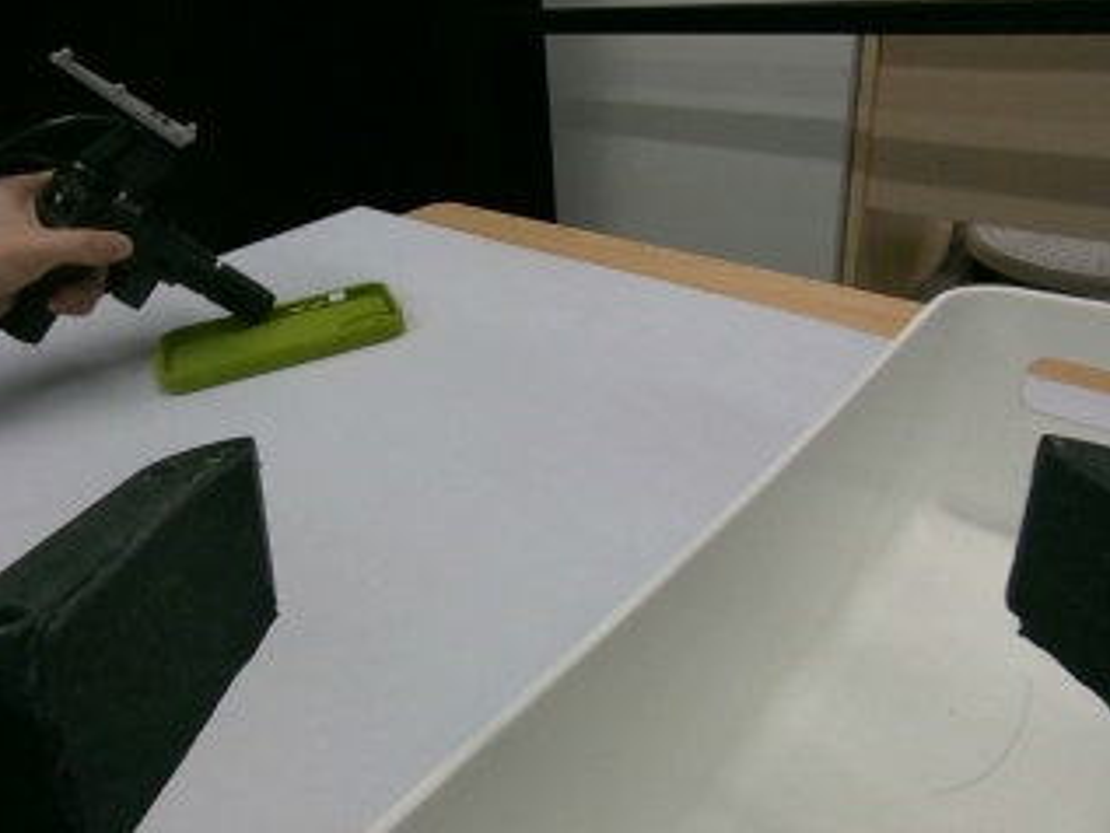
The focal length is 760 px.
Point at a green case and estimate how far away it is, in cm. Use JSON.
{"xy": [222, 351], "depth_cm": 48.2}
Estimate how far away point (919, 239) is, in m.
1.76
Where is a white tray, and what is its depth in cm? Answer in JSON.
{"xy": [810, 691], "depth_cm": 23.5}
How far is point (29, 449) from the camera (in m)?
0.41
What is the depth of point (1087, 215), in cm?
122.1
